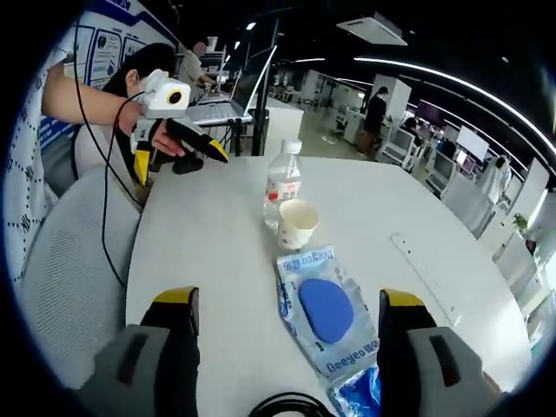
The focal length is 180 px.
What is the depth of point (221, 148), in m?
0.294
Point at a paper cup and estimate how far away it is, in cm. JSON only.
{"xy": [298, 223], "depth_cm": 28.3}
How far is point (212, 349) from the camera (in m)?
0.175
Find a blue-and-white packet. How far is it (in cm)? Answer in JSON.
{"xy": [344, 358], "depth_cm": 18.0}
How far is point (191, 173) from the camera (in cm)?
48.6
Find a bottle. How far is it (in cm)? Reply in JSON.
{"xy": [284, 175], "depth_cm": 29.8}
